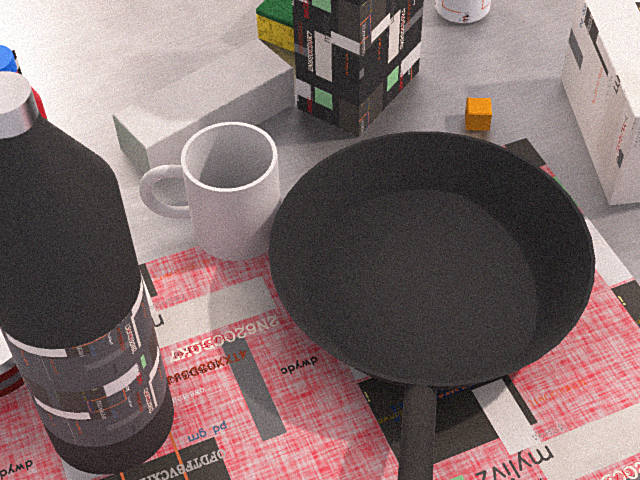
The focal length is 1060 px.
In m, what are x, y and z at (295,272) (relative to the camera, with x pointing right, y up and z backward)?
(-0.019, -0.025, -0.802)

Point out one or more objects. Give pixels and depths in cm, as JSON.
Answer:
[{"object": "block", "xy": [204, 103], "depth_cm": 88.8}, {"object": "mug", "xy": [219, 210], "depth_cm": 78.8}]

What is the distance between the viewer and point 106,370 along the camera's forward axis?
62.8 centimetres

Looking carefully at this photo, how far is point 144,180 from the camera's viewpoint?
805 mm

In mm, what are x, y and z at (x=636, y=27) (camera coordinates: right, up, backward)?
(254, 171, -850)

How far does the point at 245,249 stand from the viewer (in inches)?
32.45

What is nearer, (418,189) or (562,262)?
(562,262)

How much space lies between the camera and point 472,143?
2.791 feet

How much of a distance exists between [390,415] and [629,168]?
0.912 ft

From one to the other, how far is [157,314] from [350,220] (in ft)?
0.56

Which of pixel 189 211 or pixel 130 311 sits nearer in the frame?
pixel 130 311

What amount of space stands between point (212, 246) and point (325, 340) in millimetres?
129

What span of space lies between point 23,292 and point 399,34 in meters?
0.45

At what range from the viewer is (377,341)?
0.78 metres

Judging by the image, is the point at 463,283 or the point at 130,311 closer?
the point at 130,311

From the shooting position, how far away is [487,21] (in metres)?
1.01

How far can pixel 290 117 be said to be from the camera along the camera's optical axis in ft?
3.07

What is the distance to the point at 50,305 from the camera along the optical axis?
22.32 inches
